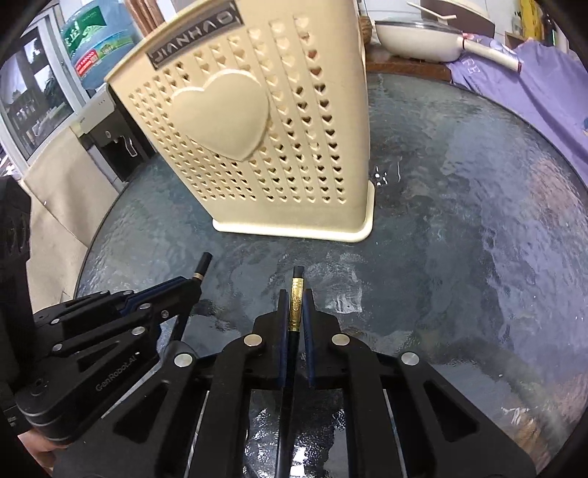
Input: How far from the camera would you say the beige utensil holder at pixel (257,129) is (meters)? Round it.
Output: 0.10
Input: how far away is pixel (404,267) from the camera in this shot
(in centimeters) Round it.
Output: 13
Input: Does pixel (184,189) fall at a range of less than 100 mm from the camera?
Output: nope
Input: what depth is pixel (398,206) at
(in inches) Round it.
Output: 6
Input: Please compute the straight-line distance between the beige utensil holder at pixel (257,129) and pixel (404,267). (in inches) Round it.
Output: 5
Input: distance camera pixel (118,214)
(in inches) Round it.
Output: 11
